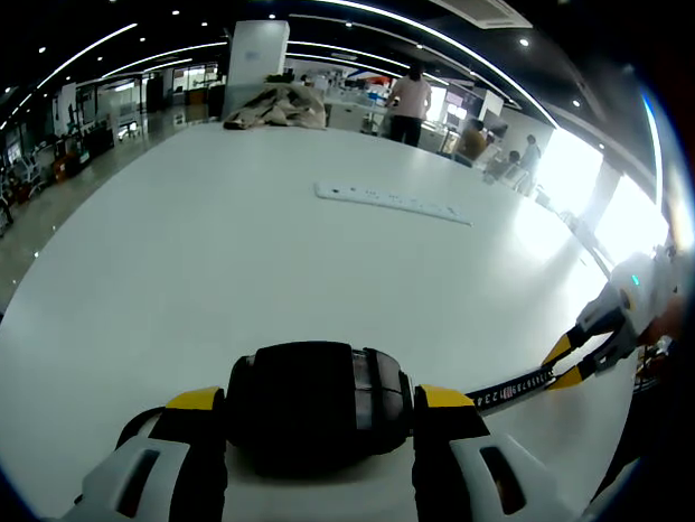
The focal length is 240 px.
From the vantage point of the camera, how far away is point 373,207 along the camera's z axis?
0.353m

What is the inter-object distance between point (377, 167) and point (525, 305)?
416 millimetres

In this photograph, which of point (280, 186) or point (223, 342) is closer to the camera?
point (223, 342)

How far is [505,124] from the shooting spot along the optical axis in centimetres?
301.2

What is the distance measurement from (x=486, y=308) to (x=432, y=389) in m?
0.204

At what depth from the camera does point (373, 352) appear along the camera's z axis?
80 millimetres

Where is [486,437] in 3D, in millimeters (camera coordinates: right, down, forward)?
(48, 57, 52)

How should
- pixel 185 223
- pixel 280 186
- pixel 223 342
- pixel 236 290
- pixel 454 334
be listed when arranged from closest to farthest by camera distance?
1. pixel 223 342
2. pixel 236 290
3. pixel 454 334
4. pixel 185 223
5. pixel 280 186

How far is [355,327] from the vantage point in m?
0.188

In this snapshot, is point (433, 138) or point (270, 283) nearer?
point (270, 283)

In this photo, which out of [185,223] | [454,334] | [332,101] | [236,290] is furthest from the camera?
[332,101]

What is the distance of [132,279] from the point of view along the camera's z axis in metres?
0.158

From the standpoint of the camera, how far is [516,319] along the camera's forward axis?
9.65 inches

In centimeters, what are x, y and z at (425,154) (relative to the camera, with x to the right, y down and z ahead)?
(32.1, -43.3, 85.5)

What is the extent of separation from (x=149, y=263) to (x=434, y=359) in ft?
0.936

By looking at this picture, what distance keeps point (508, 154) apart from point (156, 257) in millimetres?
4124

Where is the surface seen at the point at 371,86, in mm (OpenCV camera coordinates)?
(658, -4262, 4651)

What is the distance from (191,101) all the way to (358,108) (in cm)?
399.1

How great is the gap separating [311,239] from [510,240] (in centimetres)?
44.3

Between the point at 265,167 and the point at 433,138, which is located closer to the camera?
the point at 265,167

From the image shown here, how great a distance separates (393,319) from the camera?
20.3cm

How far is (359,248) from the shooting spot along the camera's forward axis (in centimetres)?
26.8

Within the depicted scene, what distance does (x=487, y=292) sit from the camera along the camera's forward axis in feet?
0.883
